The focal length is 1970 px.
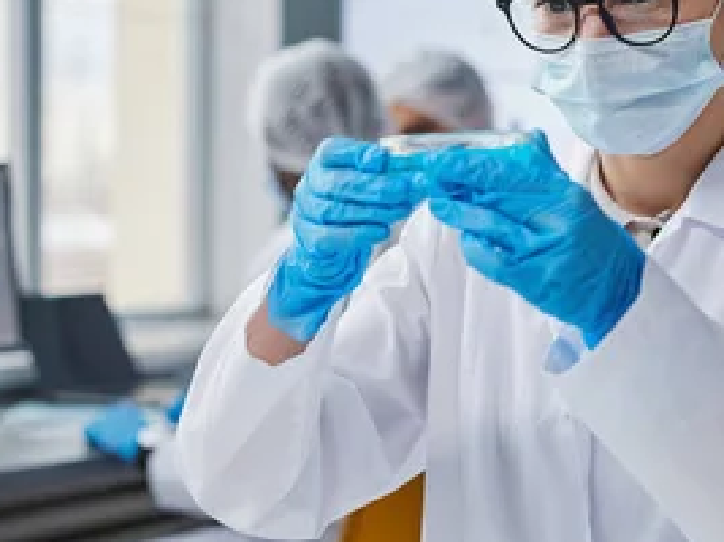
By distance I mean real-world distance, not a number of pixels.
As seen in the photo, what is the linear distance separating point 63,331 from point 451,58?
106 centimetres

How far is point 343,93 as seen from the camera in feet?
13.2

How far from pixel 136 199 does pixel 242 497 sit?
11.3 ft

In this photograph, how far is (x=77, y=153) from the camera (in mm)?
4810

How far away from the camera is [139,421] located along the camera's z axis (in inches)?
124

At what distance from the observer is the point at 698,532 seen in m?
1.47

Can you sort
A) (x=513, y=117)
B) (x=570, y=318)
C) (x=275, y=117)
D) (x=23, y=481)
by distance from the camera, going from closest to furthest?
1. (x=570, y=318)
2. (x=23, y=481)
3. (x=275, y=117)
4. (x=513, y=117)

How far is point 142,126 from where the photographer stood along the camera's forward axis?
5130 mm

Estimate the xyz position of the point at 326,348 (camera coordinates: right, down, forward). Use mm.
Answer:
(-30, 66, 1689)

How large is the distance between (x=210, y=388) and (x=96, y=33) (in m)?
3.30

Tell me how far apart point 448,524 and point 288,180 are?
2331 mm

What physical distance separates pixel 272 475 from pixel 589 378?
0.35 metres

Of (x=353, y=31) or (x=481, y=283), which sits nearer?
(x=481, y=283)

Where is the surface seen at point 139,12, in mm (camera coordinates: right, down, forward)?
(-575, -671, 5080)

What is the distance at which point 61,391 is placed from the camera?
3906 millimetres

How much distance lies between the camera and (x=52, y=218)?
185 inches

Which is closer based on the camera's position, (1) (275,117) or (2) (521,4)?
(2) (521,4)

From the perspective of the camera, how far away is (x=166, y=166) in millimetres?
5262

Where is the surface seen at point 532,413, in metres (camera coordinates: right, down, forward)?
(0.15, 0.13, 1.75)

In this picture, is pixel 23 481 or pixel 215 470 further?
pixel 23 481

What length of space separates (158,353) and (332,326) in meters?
2.68

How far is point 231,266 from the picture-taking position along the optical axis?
534 centimetres

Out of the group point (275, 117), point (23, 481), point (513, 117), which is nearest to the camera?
point (23, 481)
